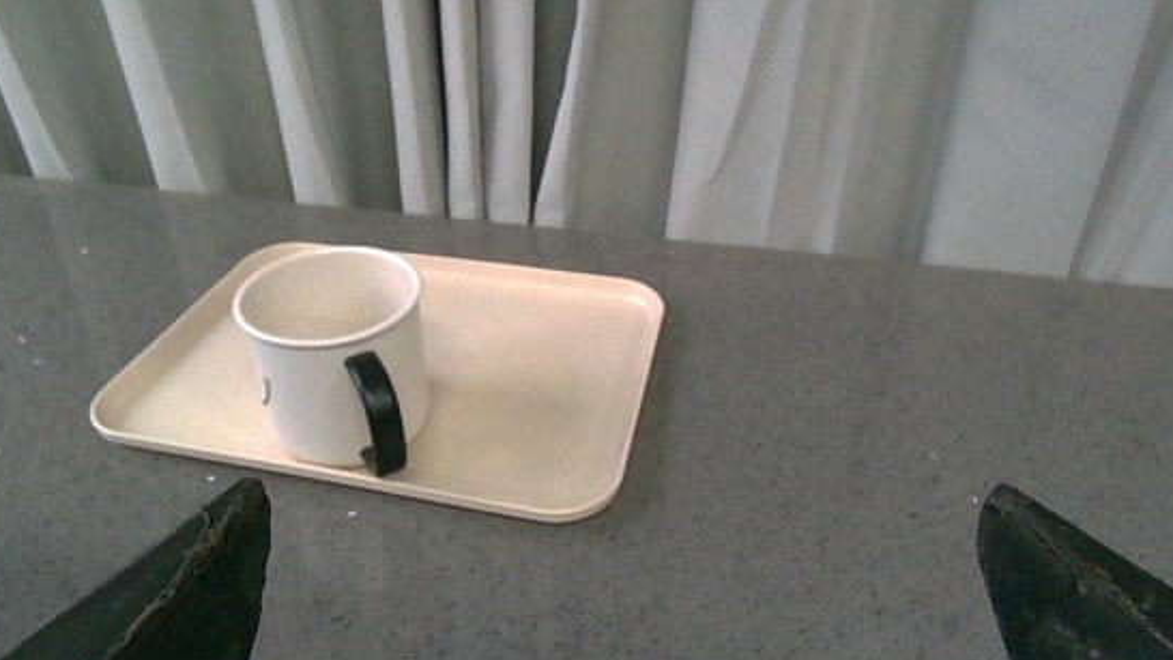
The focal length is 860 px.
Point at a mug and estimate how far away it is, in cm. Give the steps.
Location: (327, 317)
Edge pixels: (322, 248), (339, 464)
Span in the image = sqrt((339 - 322)^2 + (464 - 248)^2) = 217 px
True span: about 11.9 cm
Distance from the camera = focal length * true span / span in the image = 860 * 11.9 / 217 = 47.2 cm
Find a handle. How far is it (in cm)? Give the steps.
Location: (385, 456)
Edge pixels: (366, 354), (388, 474)
Span in the image = sqrt((388 - 366)^2 + (474 - 354)^2) = 122 px
True span: about 6.0 cm
Distance from the camera = focal length * true span / span in the image = 860 * 6.0 / 122 = 42.3 cm
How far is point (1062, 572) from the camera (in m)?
0.084
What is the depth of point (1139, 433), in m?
0.471
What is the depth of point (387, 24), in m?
0.624
